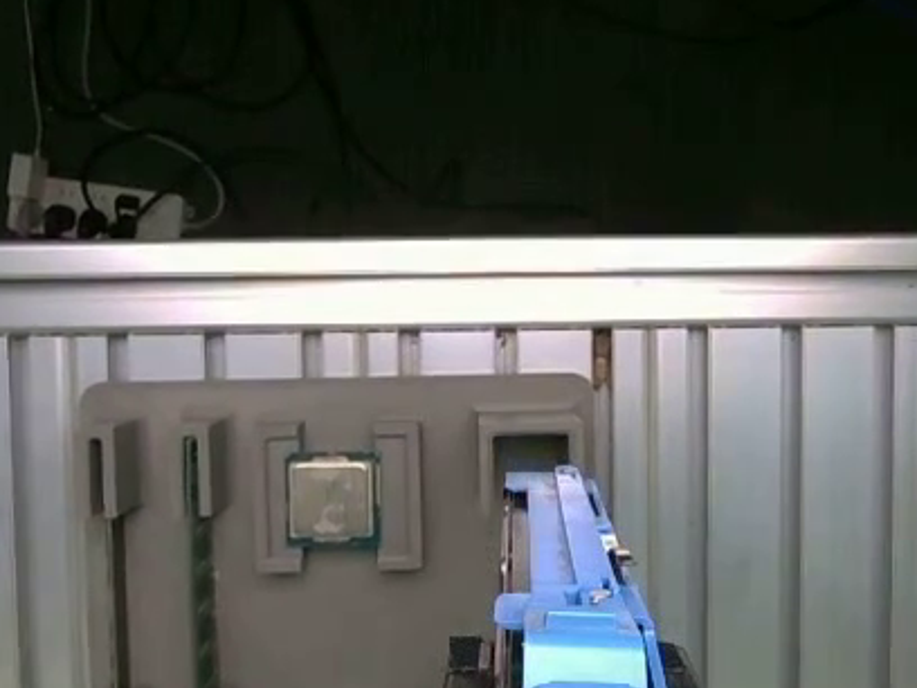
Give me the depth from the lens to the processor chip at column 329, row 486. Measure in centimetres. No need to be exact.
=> 35 centimetres
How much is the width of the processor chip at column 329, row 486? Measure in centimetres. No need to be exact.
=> 3 centimetres
